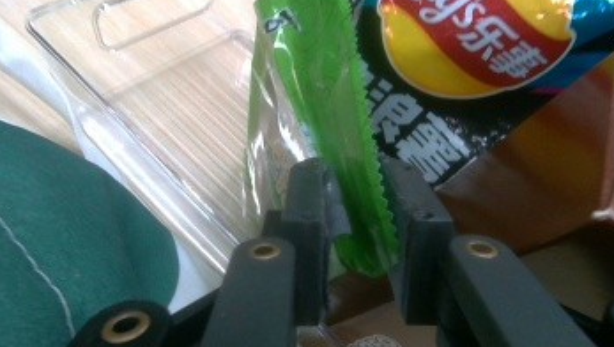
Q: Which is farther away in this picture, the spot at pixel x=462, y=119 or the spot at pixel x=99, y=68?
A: The spot at pixel x=99, y=68 is farther.
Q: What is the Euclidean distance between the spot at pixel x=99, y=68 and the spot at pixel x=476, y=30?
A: They're about 25.3 centimetres apart.
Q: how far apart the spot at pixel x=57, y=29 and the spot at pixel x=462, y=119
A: Estimated: 28.8 centimetres.
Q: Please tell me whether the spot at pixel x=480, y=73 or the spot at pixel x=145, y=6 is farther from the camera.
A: The spot at pixel x=145, y=6 is deeper.
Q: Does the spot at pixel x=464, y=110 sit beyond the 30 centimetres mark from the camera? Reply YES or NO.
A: NO
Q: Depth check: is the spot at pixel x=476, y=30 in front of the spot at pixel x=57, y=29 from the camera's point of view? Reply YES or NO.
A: YES
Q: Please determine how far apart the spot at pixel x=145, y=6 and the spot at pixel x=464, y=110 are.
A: roughly 27.8 centimetres
